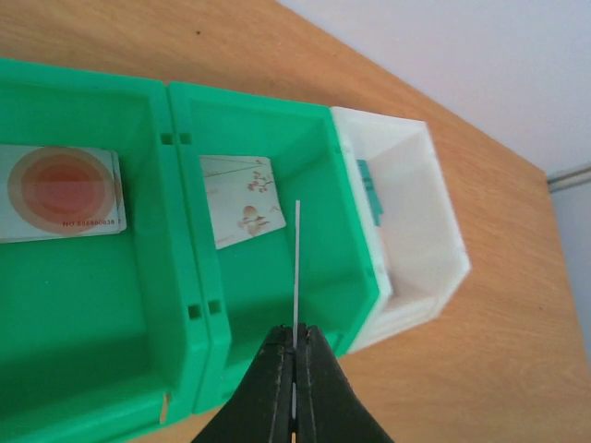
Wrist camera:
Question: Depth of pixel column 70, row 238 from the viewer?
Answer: It's 21.6 centimetres away.

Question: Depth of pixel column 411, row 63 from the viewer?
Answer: It's 46.9 centimetres away.

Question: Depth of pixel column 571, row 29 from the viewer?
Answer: It's 40.7 centimetres away.

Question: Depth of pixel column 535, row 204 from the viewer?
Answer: It's 62.9 centimetres away.

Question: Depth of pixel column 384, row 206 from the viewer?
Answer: It's 37.2 centimetres away.

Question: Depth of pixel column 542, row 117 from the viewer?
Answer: It's 55.4 centimetres away.

